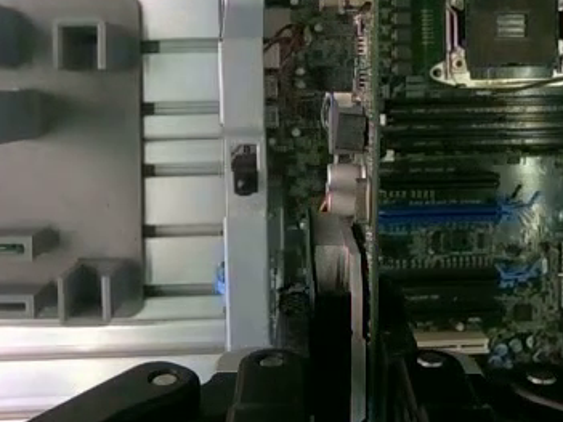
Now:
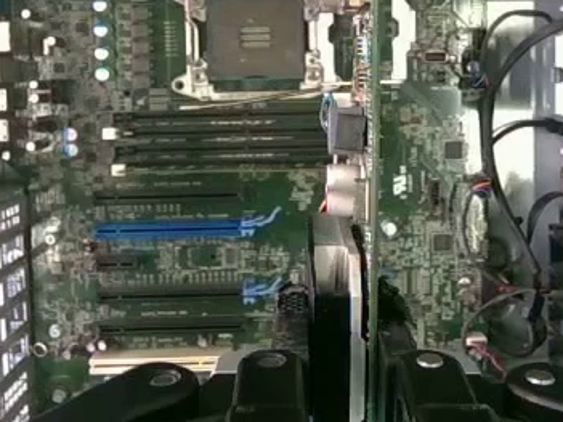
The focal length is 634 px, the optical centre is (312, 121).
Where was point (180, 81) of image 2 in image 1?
[438, 68]
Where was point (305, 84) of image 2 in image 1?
[558, 71]
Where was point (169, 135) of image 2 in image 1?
[425, 122]
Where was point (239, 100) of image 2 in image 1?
[494, 87]
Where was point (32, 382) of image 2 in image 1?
hidden
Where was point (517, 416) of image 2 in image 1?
on the gripper
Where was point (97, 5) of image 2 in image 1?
out of view
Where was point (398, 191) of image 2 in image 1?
out of view
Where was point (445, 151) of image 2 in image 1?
out of view
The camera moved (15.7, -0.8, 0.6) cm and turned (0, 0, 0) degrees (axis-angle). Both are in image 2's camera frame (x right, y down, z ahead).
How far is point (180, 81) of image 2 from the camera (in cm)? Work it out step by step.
Match in image 1: (438, 68)
Lens distortion: small
With the camera's turn undone = (438, 68) rotated by (0, 0, 0) degrees = (438, 68)
Parallax in x = 438 - 180 = 258 px
Pixels from centre = 438 - 312 = 126 px
Depth = (focal length × move right - pixels from centre × move ahead) / parallax = (634 × 15.7 - 126 × 0.6) / 258 = (9953.8 - 75.6) / 258 = 9878.2 / 258 = 38.3 cm
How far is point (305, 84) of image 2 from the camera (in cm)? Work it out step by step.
Match in image 1: (558, 71)
Lens distortion: small
With the camera's turn undone = (558, 71) rotated by (0, 0, 0) degrees = (558, 71)
Parallax in x = 558 - 305 = 253 px
Pixels from centre = 558 - 312 = 246 px
Depth = (focal length × move right - pixels from centre × move ahead) / parallax = (634 × 15.7 - 246 × 0.6) / 253 = (9953.8 - 147.6) / 253 = 9806.2 / 253 = 38.8 cm
